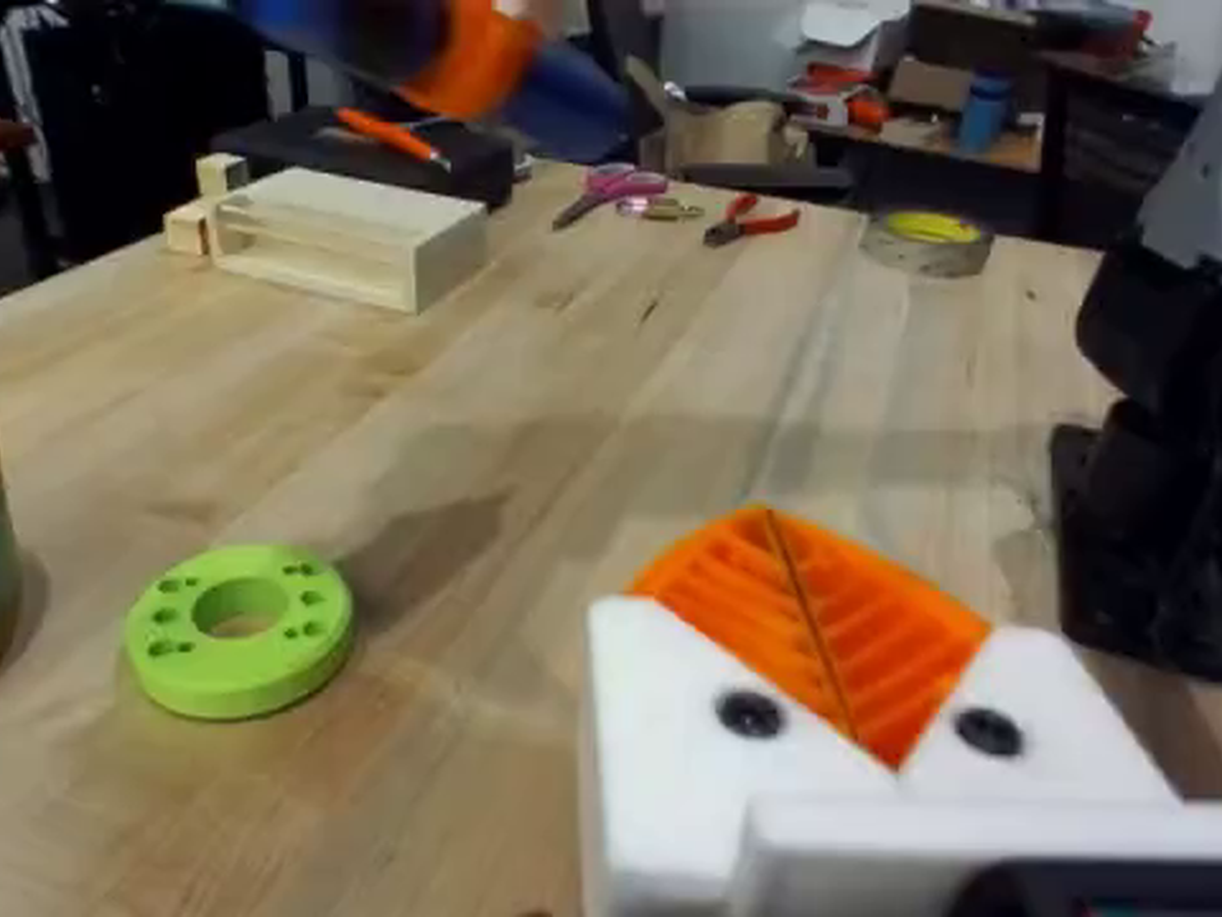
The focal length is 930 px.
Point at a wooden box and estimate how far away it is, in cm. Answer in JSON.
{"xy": [344, 235], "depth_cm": 68.2}
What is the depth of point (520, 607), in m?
0.416
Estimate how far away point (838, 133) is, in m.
2.085
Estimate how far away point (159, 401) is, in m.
0.550
